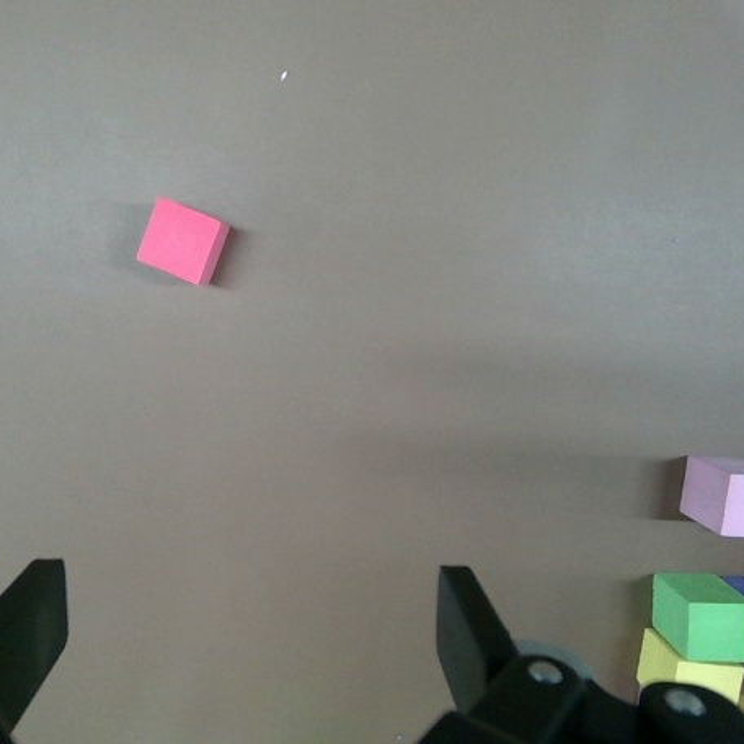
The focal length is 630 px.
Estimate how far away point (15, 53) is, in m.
0.589
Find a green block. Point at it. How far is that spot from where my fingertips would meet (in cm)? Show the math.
Where the fingertips would meet: at (252, 598), depth: about 16.4 cm
Green block: at (702, 614), depth: about 59.1 cm
Ahead = object depth - fingertip depth = 59.1 - 16.4 = 42.7 cm
Right of the fingertips: about 39.7 cm
Down from the fingertips: about 17.8 cm
Total distance = sqrt(ahead^2 + right^2 + down^2) = sqrt(42.7^2 + 39.7^2 + 17.8^2) = 61.0 cm
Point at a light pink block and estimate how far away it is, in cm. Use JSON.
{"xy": [738, 498], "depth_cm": 56.6}
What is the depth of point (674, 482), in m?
0.635
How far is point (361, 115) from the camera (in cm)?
59.1
